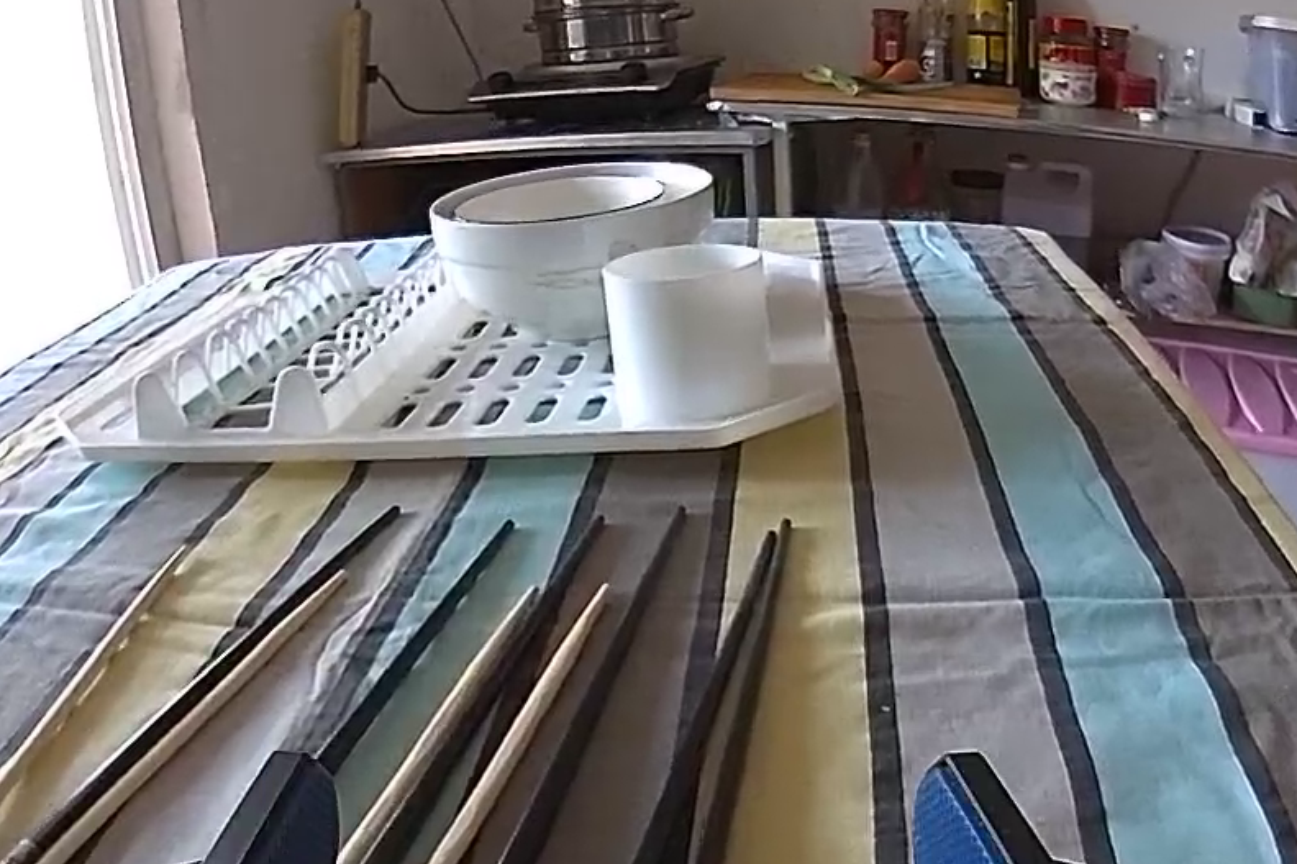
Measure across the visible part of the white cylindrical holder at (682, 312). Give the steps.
Actual span ≈ 6.5 cm
Edge pixels: (612, 343), (768, 326)
Span in pixels = √((768 - 612)² + (343 - 326)²) = 157 px
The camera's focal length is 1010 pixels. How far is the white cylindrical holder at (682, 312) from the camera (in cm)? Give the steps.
Depth = focal length · actual span / span in pixels = 1010 · 6.5 / 157 = 41.8 cm
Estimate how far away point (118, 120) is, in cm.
127.6
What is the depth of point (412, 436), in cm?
41.3
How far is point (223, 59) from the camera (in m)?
1.305
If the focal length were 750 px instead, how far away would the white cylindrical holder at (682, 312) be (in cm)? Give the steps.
Depth = focal length · actual span / span in pixels = 750 · 6.5 / 157 = 31.1 cm
